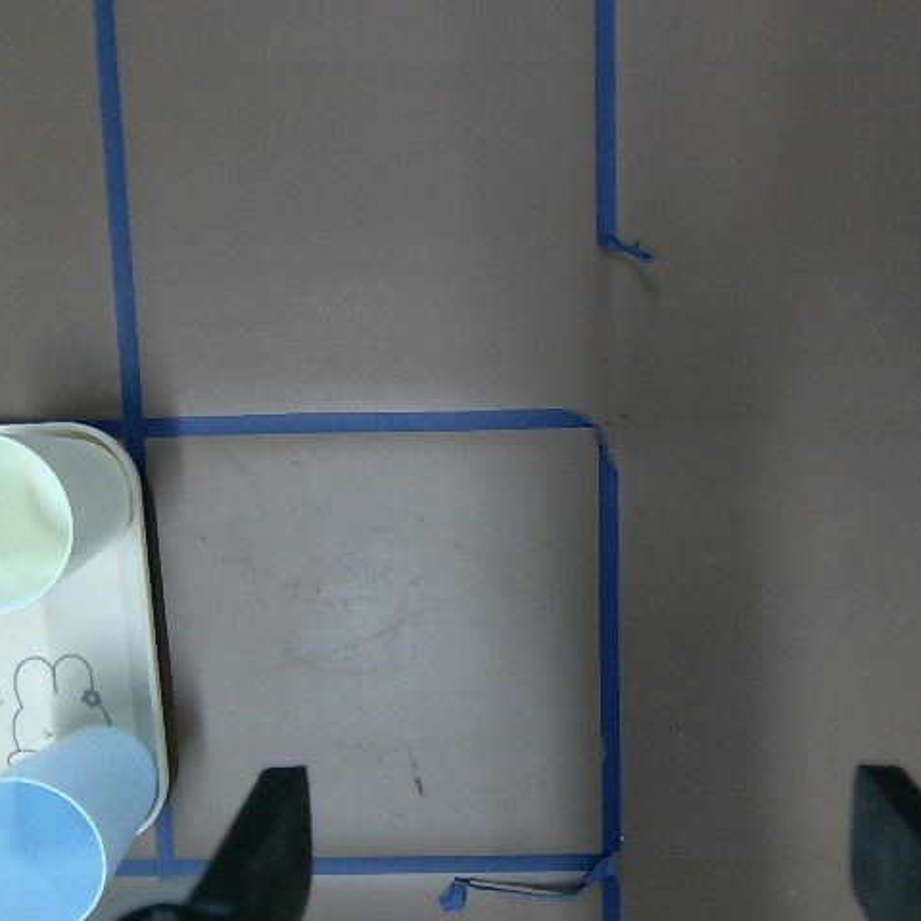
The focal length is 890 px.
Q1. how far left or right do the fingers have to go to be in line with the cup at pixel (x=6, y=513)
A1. left 27.7 cm

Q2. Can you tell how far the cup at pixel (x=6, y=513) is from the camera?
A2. approx. 45.5 cm

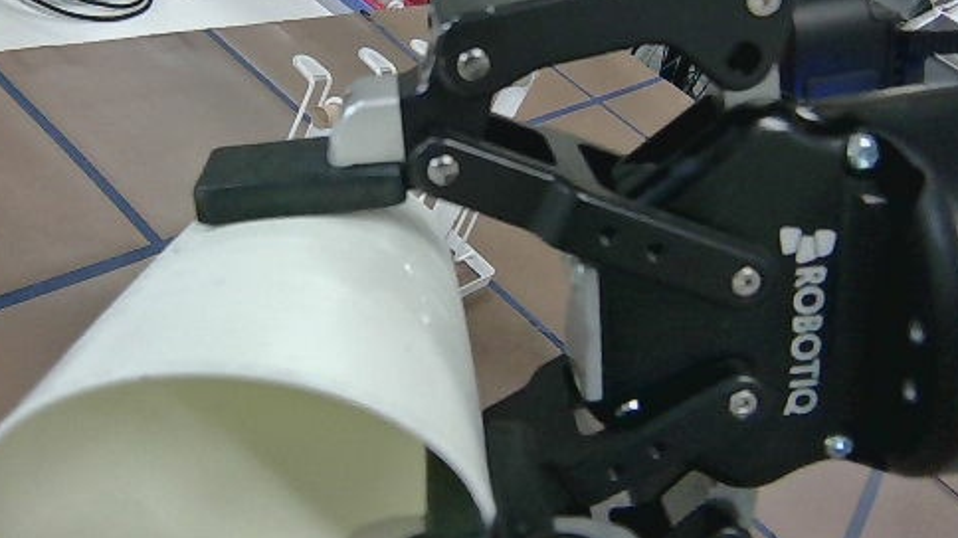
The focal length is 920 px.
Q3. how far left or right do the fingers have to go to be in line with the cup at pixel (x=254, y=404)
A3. left 4.7 cm

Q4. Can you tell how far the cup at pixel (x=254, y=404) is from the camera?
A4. approx. 18.8 cm

